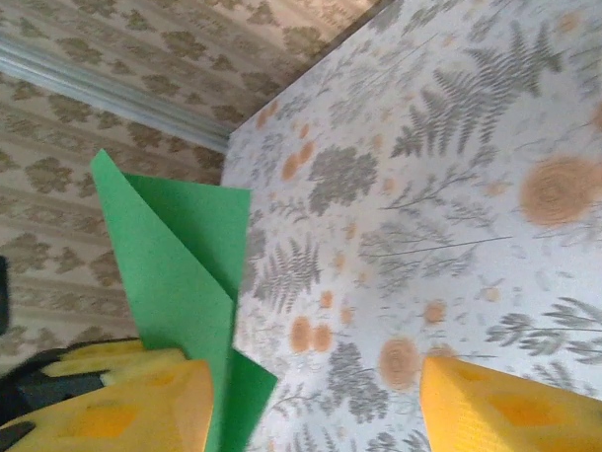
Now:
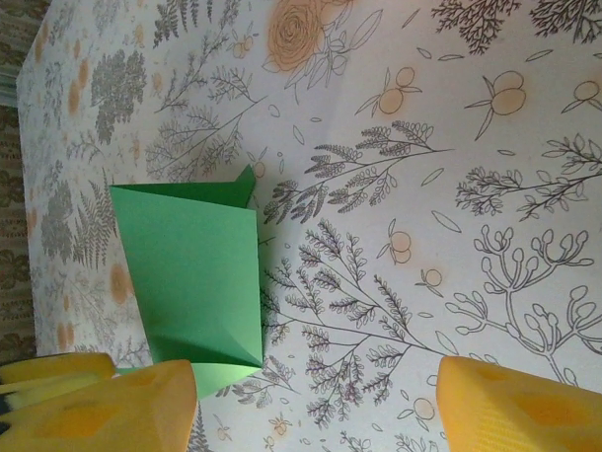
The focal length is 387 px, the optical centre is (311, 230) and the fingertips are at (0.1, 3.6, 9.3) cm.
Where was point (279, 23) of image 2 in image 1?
[539, 183]
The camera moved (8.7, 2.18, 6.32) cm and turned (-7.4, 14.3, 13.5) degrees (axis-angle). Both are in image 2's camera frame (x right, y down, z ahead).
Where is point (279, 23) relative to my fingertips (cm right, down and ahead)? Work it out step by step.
Same point in image 1: (539, 183)
Lens distortion: small
Corrected for the turn = (539, 183) rotated by (7.4, -14.3, -13.5) degrees = (408, 101)
Shift in x = 408 - 279 = 129 px
Pixels from centre = 408 - 311 = 97 px
Depth = (focal length × move right - pixels from centre × move ahead) / shift = (387 × 8.7 - 97 × 6.32) / 129 = (3366.9 - 613.04) / 129 = 2753.86 / 129 = 21.3 cm
Right of the camera ≈ -1.8 cm
Down from the camera ≈ -11.5 cm
Offset = (right, down, depth) - fingertips = (-1.8, -11.5, 21.3) - (0.1, 3.6, 9.3) = (-1.9, -15.1, 12.0) cm
Is that point where the fingertips would close? no
